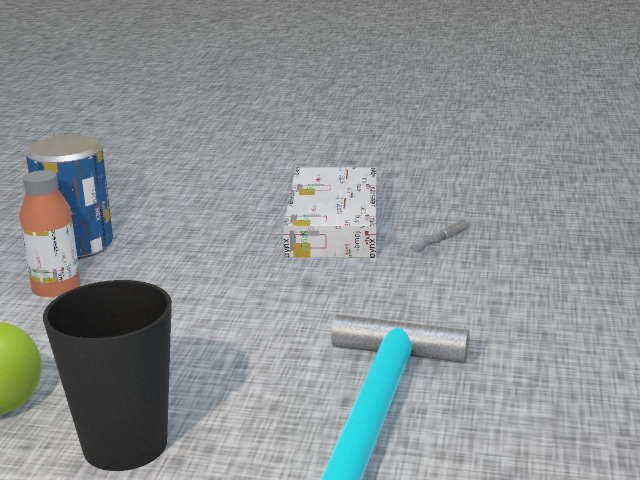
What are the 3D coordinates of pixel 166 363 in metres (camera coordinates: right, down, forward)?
(-0.104, 0.084, 0.664)

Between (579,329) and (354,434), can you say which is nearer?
(354,434)

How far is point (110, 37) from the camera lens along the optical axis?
1.908 metres

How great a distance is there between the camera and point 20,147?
4.306 feet

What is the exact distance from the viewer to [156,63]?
1.712m

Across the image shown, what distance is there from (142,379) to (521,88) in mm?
1024

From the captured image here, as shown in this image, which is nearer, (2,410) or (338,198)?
(2,410)

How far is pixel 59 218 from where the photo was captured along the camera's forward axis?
890mm

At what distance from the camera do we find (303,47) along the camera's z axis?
70.68 inches

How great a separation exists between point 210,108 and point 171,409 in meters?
0.787

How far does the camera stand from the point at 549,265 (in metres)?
0.951

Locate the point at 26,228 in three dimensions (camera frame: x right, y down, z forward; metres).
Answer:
(-0.267, -0.010, 0.890)

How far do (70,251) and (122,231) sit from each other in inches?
5.60

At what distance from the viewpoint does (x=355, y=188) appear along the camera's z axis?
105.0 cm

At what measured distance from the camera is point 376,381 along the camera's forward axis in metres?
0.724

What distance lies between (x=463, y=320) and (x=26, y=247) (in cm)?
40.3

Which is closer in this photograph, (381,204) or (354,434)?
(354,434)
